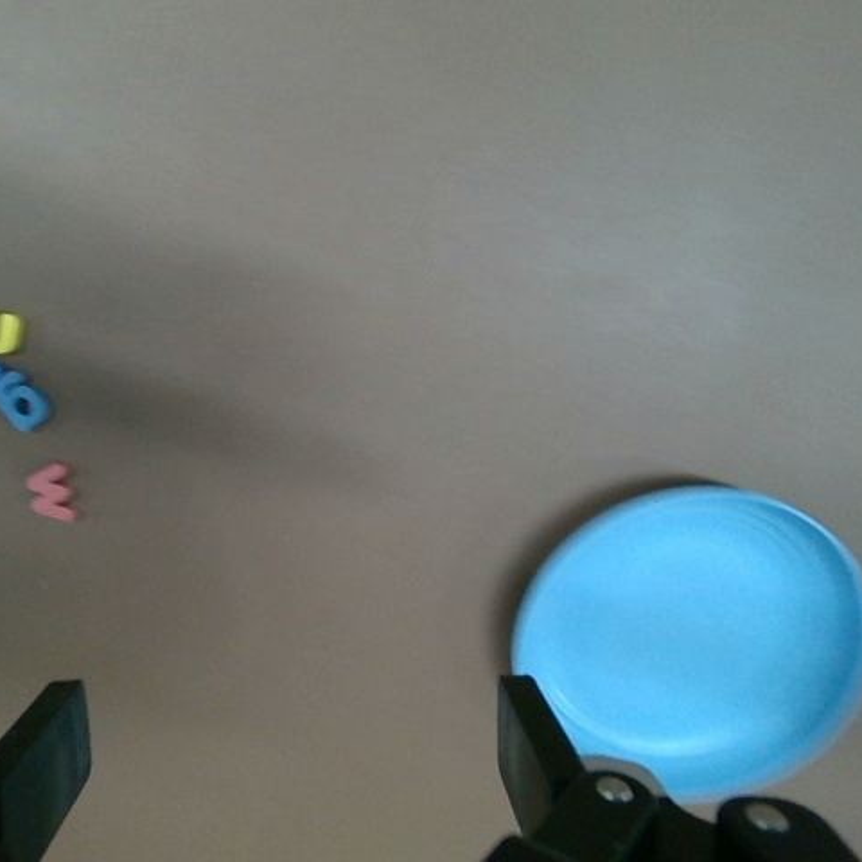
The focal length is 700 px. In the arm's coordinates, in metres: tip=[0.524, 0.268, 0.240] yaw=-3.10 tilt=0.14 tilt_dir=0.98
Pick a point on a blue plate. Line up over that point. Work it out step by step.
Blue plate: pixel (697, 636)
Spot straight below the gripper: (352, 441)
Gap right in the picture ~ 0.204 m
Gap up in the picture ~ -0.118 m
Picture right, in the arm's axes = (cos(yaw), sin(yaw)) = (cos(-3.10), sin(-3.10)) = (-0.999, -0.042)
Picture up, in the arm's axes = (-sin(yaw), cos(yaw)) = (0.042, -0.999)
Move = gap right * picture right + gap up * picture up = 0.204 * (-0.999, -0.042) + (-0.118) * (0.042, -0.999) = (-0.209, 0.109) m
Target = tip + move = (0.524, 0.268) + (-0.209, 0.109) = (0.315, 0.377) m
Length of the move = sqrt((-0.209)**2 + 0.109**2) = 0.236 m
Lined up before the move (within 0.02 m)? 0.236 >= 0.02, so no
